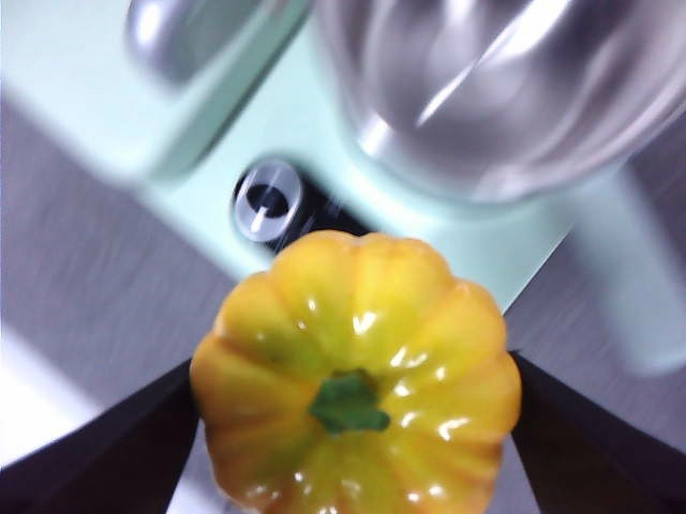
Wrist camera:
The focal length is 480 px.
So how far away from us is the point at x=568, y=250 in this picture?
1) 98 centimetres
2) 31 centimetres
3) 55 centimetres
Answer: 2
I want to know how far the point at x=262, y=105 is from the camera.
1) 27 centimetres
2) 58 centimetres
Answer: 1
For this image, determine the depth of the point at x=219, y=82.
1) 35 centimetres
2) 50 centimetres
3) 24 centimetres
4) 73 centimetres
Answer: 3
Is it the case that the point at x=556, y=416 lies farther from the camera than the point at x=241, y=168?
1) Yes
2) No
Answer: 2
Estimate how far from the lens the point at x=458, y=354 is.
1) 5 centimetres
2) 11 centimetres
Answer: 2
What's the depth of the point at x=441, y=18 in this frame?
1) 18 centimetres
2) 25 centimetres
Answer: 2
